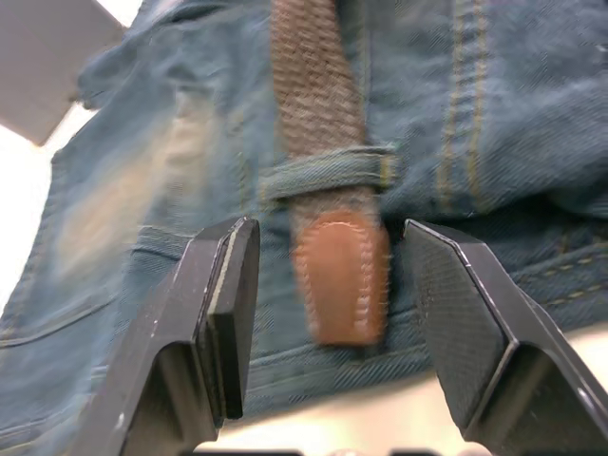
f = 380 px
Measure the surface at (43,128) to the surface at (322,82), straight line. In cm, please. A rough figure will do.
Approx. 43 cm

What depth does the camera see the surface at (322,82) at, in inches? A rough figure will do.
Approx. 5 in

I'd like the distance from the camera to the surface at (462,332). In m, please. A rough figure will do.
Approx. 0.07 m

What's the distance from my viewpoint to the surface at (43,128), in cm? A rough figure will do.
Approx. 43 cm

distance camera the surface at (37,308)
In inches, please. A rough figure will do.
Approx. 9 in

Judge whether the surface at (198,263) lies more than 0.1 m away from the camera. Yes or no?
No

